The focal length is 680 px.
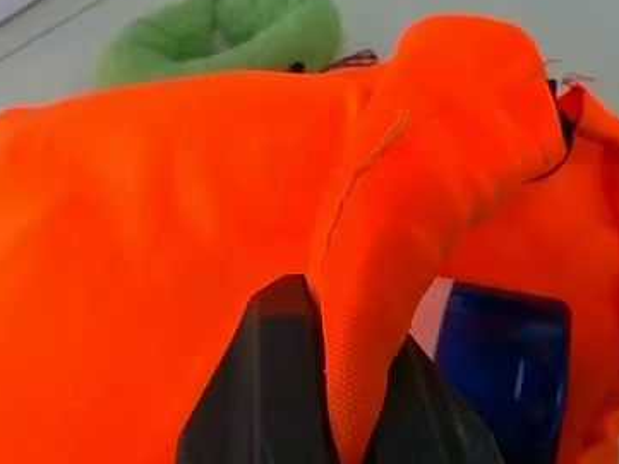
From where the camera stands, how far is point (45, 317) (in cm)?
12.2

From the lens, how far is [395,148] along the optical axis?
8.0 centimetres

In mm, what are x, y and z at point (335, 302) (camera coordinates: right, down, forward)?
(2, 7, 70)

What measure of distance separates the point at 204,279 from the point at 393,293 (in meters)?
0.056

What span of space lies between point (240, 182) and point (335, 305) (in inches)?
2.40

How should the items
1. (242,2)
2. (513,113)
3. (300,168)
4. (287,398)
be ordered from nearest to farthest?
(287,398)
(513,113)
(300,168)
(242,2)

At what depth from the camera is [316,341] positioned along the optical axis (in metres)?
0.070

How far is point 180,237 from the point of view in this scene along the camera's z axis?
12.5cm

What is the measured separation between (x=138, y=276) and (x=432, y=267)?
0.066 meters

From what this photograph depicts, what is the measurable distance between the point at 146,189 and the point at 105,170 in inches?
0.53

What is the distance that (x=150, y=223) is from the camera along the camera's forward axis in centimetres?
12.8

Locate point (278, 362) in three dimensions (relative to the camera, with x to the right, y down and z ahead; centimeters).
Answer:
(-0.3, 1.3, 6.9)

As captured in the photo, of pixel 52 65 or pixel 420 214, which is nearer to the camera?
pixel 420 214

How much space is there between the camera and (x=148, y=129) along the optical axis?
0.143 metres

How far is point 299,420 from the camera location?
64 mm

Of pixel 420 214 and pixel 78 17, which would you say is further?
pixel 78 17

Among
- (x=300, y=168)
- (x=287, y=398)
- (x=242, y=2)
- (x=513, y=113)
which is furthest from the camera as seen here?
(x=242, y=2)

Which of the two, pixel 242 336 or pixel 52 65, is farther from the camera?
pixel 52 65

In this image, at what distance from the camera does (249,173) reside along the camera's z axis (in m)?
0.127

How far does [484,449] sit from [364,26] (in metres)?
0.182

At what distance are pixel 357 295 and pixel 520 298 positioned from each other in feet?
0.209

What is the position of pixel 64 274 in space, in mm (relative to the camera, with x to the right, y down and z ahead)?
(-47, 8, 127)

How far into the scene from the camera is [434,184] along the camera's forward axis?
7.8cm
